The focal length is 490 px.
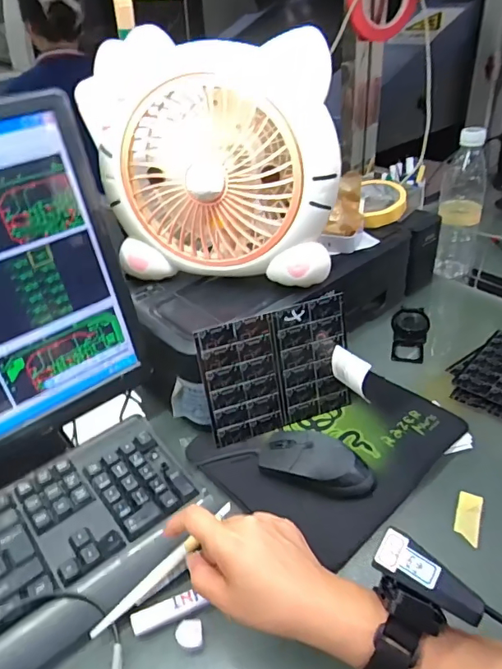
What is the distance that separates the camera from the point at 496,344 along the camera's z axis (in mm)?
654

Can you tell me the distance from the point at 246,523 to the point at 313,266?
0.927ft

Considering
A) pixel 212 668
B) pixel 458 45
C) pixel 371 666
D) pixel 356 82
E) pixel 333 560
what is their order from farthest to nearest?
pixel 458 45
pixel 356 82
pixel 333 560
pixel 212 668
pixel 371 666

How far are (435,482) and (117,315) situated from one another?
0.36 m

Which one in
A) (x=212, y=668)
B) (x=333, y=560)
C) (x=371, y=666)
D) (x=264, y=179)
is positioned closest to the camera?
(x=371, y=666)

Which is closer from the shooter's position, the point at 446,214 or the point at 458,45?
the point at 446,214

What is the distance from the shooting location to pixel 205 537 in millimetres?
367

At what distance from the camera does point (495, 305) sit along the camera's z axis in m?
0.84

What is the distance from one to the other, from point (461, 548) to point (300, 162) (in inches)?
15.40

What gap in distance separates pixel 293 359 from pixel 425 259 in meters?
0.35

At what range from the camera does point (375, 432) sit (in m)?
0.55

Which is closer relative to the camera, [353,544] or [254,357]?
[353,544]

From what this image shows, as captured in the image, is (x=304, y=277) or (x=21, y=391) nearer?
(x=21, y=391)

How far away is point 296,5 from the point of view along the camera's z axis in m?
2.02

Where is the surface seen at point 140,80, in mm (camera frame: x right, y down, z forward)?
(-111, -256, 487)

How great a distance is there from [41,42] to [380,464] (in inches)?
59.58

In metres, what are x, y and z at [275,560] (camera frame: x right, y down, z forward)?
(0.018, 0.164, 0.356)

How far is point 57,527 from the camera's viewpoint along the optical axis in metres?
0.44

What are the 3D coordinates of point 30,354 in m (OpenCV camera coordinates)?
(-0.209, 0.019, 0.461)

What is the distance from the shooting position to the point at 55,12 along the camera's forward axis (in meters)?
1.34

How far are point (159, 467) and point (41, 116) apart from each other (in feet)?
1.12

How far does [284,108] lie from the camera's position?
46.7 centimetres

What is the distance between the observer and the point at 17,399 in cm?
46.2
